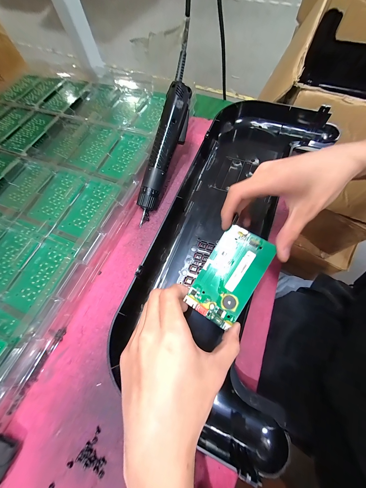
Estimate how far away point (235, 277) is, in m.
0.206
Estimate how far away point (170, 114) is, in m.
0.275
